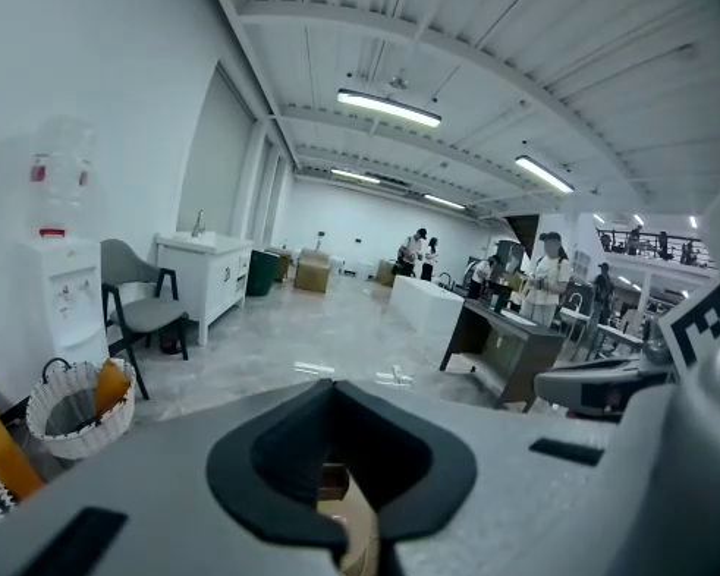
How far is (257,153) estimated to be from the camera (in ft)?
8.78

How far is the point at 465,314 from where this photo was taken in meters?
2.01

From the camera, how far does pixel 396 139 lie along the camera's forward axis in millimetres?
3010

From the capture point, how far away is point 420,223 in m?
4.86

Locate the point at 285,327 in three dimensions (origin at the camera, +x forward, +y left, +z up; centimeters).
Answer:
(221.7, 77.4, -42.2)

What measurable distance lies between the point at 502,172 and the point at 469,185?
1306 millimetres

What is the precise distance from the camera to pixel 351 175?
4.43 meters

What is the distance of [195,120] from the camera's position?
1213 millimetres

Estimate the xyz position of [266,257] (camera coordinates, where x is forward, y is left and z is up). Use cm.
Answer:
(257.7, 116.2, 37.9)

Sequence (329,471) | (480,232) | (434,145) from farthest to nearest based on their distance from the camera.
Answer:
(480,232), (434,145), (329,471)

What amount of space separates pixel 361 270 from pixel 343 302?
145.5cm

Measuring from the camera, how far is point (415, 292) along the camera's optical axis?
3.46m

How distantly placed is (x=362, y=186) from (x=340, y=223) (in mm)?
946

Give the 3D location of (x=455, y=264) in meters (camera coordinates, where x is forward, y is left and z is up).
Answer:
(5.147, -2.288, 0.542)

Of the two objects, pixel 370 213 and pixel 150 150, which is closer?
pixel 150 150

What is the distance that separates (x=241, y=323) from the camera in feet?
6.60

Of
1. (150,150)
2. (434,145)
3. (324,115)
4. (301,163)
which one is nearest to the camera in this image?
(150,150)

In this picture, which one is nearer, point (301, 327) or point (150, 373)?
point (150, 373)

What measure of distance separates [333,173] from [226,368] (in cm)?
440.4

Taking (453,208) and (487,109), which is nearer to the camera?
(487,109)

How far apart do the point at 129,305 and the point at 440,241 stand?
5.34m

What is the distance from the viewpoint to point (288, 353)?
69.72 inches

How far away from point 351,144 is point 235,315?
379.1 cm
